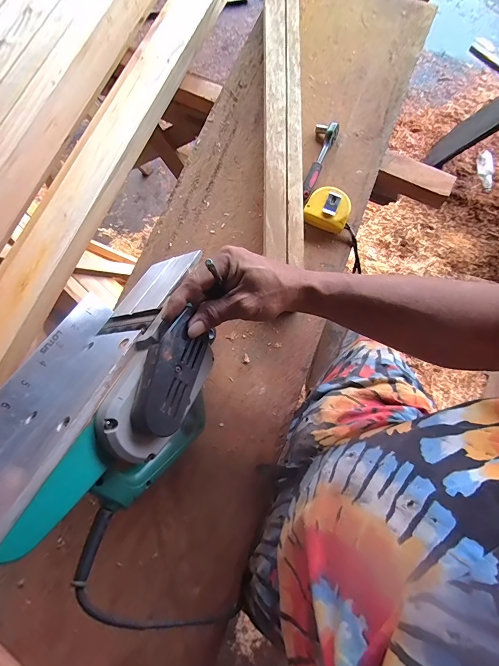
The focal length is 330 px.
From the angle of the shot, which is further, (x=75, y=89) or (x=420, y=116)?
(x=420, y=116)

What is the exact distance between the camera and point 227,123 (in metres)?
0.574

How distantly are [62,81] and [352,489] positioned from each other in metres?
0.747

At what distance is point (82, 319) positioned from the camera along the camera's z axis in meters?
0.378

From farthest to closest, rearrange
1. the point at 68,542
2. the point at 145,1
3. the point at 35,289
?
1. the point at 145,1
2. the point at 35,289
3. the point at 68,542

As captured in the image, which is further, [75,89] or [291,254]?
[75,89]

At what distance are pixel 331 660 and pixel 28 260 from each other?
2.023 ft

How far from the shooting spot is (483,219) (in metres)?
1.347

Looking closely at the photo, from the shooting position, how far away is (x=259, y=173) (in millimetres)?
546

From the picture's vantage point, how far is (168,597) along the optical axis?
407mm

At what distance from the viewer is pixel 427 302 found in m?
0.337

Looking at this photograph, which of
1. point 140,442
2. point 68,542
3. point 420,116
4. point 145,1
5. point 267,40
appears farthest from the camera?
point 420,116

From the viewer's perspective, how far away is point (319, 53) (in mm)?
618

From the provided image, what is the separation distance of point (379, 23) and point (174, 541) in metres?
0.956

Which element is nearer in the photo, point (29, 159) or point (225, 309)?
point (225, 309)

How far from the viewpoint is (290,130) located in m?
0.519

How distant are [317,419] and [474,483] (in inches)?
9.29

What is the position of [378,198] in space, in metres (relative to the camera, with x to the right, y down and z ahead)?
(0.275, -0.286, 0.696)

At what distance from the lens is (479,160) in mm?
1465

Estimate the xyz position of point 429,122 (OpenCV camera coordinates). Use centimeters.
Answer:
(86.9, -101.3, 157.8)

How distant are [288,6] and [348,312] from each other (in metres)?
0.600

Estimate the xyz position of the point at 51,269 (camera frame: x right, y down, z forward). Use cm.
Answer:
(-31.5, -10.1, 52.1)

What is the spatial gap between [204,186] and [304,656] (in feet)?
1.966
